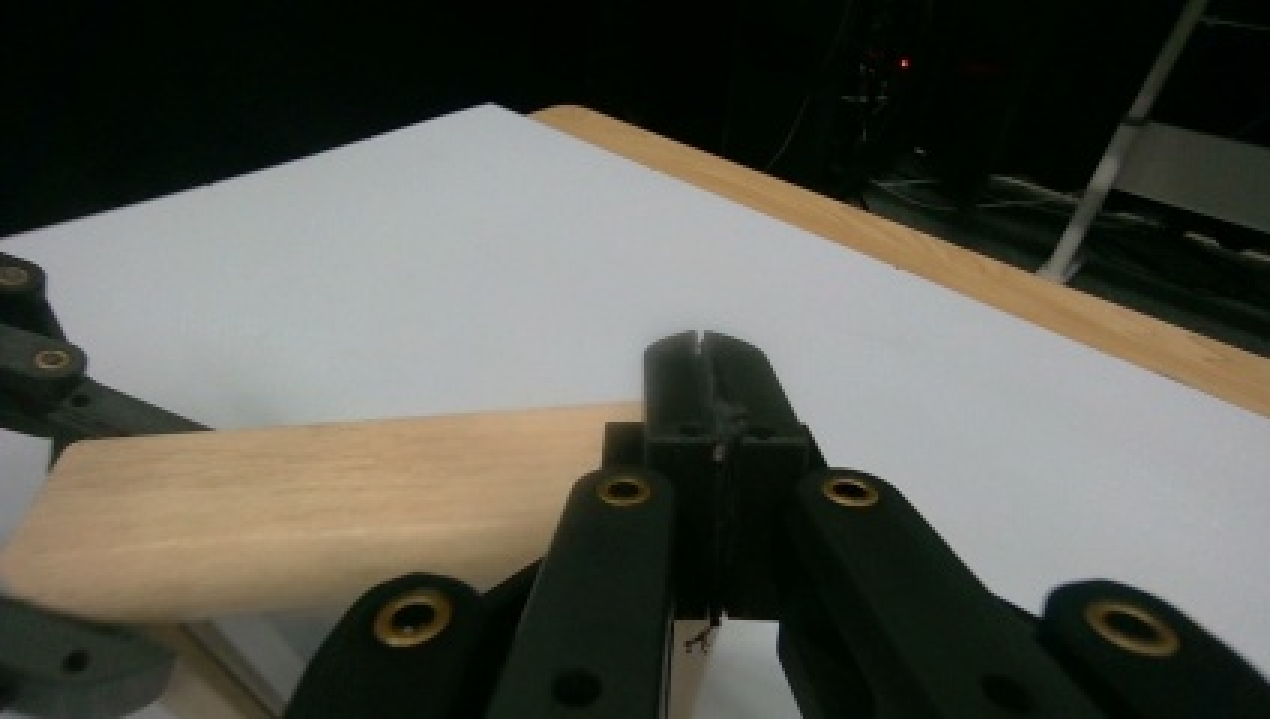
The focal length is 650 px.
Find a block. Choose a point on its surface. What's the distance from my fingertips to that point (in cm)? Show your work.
Where the fingertips would meet: at (685, 397), depth ≈ 11.2 cm
Block: at (327, 495), depth ≈ 11.0 cm
Forward = object depth − fingertip depth = 11.0 − 11.2 = -0.2 cm
Right of the fingertips ≈ -6.1 cm
Down from the fingertips ≈ 1.7 cm
Total distance = √(forward² + right² + down²) = √((-0.2)² + (-6.1)² + 1.7²) = 6.3 cm
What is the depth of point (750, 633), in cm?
21.8
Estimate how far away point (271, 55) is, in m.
0.834
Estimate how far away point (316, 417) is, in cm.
28.8
